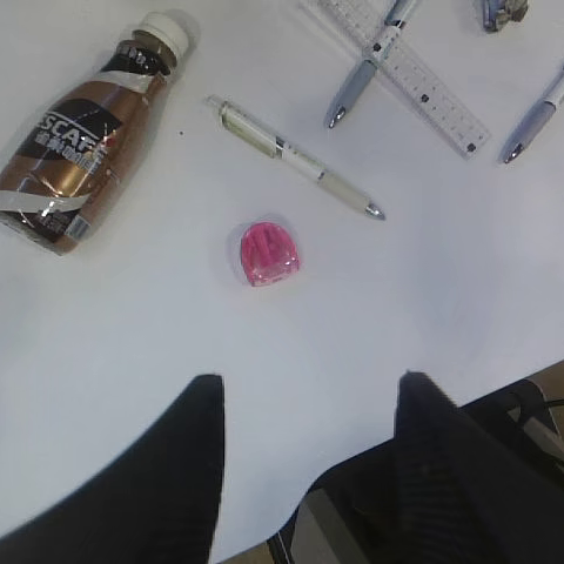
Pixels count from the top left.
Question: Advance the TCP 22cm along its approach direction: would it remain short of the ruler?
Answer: Yes

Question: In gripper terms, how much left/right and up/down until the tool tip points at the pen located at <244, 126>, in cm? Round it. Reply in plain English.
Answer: The end effector points straight at the pen located at <244, 126> after shifting 4cm to the left and 2cm up.

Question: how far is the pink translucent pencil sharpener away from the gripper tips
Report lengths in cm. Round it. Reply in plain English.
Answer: The gap between the jaw tips and the pink translucent pencil sharpener is about 27cm.

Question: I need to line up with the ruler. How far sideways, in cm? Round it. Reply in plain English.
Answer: The side-to-side move that centers the gripper on the ruler is 4cm to the right.

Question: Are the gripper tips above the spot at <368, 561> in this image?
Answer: Yes.

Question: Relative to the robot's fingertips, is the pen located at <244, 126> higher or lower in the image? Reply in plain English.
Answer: The pen located at <244, 126> is higher in the image.

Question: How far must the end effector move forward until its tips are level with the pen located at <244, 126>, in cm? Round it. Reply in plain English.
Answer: To be level with the pen located at <244, 126>, the gripper must still advance 31cm.

